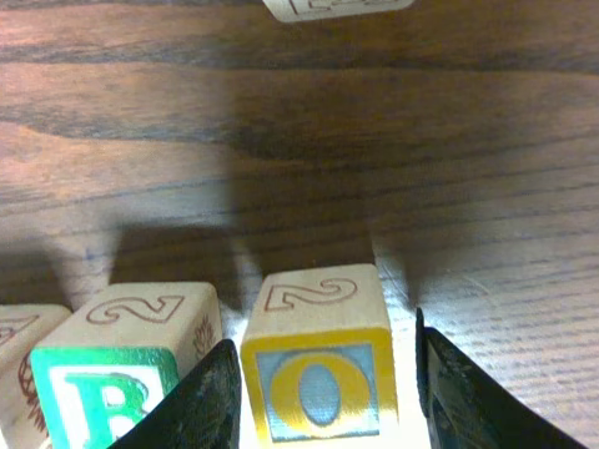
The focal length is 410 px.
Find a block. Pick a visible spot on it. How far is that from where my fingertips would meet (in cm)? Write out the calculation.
Where the fingertips would meet: at (317, 371), depth ≈ 9.5 cm
Block: at (317, 359), depth ≈ 8.0 cm
Ahead = object depth - fingertip depth = 8.0 - 9.5 = -1.5 cm
Right of the fingertips ≈ 0.0 cm
Down from the fingertips ≈ -0.8 cm
Distance = √(ahead² + right² + down²) = √((-1.5)² + 0.0² + (-0.8)²) = 1.7 cm
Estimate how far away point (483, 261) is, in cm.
10.3
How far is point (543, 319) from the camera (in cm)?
10.7
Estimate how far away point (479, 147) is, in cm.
9.6
